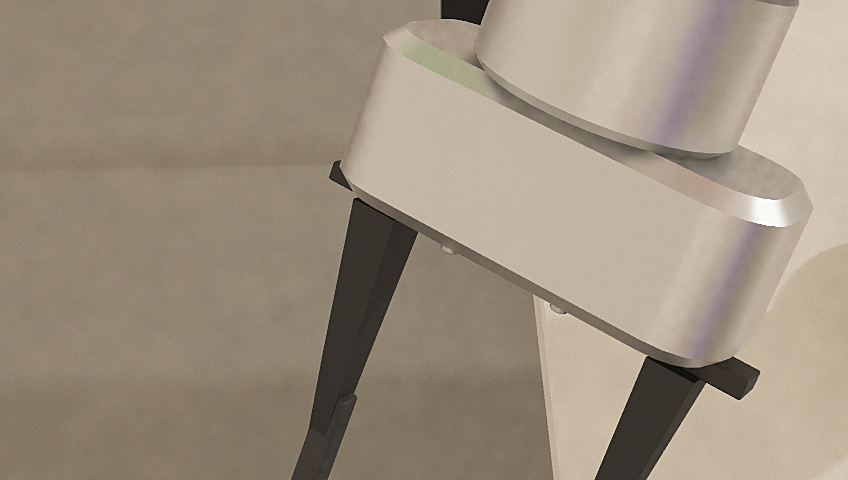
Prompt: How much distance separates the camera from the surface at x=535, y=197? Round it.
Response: 37 cm

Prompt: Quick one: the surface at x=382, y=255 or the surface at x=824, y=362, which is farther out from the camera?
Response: the surface at x=824, y=362

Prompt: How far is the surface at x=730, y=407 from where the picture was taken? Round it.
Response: 79 cm

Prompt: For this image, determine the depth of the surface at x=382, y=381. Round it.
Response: 167 cm

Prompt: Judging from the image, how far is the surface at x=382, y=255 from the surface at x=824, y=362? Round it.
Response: 46 cm

